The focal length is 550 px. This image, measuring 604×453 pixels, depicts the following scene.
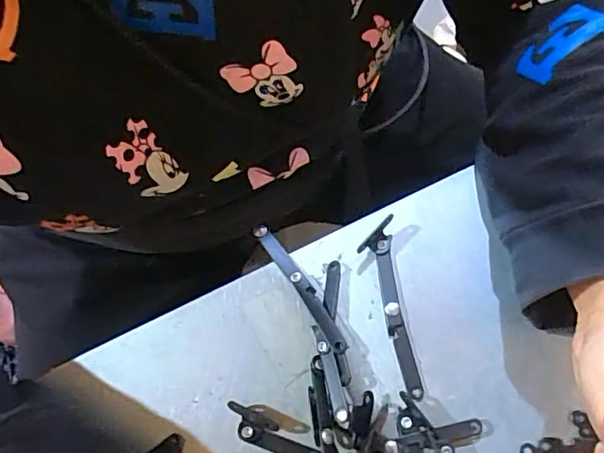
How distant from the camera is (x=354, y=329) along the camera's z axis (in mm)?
305

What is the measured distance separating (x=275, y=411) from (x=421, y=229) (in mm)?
131

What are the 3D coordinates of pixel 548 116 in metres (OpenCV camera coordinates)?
(0.126, -0.056, 0.273)

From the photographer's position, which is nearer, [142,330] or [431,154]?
[142,330]

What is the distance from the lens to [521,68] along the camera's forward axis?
290mm

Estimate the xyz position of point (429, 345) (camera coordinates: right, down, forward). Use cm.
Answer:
(7.1, 6.6, 30.1)

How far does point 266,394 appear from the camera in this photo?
0.296 meters

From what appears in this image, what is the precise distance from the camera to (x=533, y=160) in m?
0.276

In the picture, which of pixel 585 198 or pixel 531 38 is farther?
pixel 531 38

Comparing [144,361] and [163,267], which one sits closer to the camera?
[144,361]

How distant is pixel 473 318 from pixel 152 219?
242 mm

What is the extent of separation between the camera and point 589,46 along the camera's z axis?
10.69 inches

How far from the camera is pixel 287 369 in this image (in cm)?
29.9

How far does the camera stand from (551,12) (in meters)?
0.287

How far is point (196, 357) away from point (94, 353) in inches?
2.12

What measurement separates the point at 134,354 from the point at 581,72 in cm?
27.7

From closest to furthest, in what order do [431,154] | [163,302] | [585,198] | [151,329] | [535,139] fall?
[585,198], [535,139], [151,329], [163,302], [431,154]

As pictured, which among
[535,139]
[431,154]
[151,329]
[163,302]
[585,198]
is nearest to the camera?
[585,198]

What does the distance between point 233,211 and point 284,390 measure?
190 mm

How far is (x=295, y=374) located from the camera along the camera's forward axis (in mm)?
298

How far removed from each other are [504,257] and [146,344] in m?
0.208

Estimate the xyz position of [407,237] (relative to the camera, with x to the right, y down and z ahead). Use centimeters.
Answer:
(6.2, 0.6, 31.7)

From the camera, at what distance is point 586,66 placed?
0.883 feet
